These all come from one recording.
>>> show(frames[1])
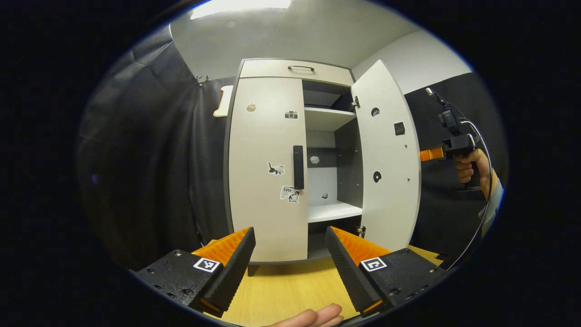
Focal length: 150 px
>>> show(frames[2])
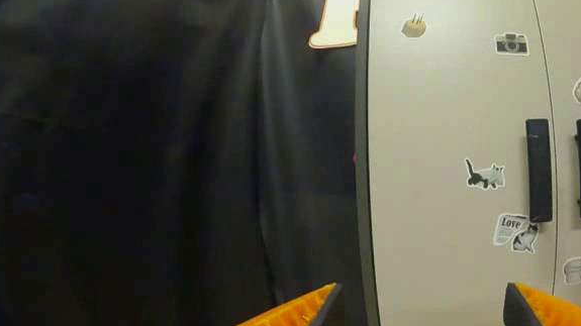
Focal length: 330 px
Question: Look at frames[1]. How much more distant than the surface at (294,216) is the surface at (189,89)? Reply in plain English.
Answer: Roughly 0.237 m.

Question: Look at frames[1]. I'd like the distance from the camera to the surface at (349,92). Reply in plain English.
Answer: Depth: 0.547 m.

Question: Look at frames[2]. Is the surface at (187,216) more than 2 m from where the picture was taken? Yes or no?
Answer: no

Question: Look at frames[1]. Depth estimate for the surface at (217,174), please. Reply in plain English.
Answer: Estimated at 0.839 m.

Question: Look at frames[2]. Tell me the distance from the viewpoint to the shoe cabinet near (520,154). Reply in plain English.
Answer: The shoe cabinet near (520,154) sits about 0.334 m away.

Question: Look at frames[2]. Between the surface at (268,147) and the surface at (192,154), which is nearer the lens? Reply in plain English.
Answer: The surface at (192,154) is the nearer one.

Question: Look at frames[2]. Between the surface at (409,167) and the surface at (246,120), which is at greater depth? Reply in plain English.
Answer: The surface at (246,120) is deeper.

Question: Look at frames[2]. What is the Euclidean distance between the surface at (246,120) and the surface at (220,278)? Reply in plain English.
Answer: ~0.493 m

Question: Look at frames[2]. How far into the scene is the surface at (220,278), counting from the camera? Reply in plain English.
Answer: Around 0.796 m.

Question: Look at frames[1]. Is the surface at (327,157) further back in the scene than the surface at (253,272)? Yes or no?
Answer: yes

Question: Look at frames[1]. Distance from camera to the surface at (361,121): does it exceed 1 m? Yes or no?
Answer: no

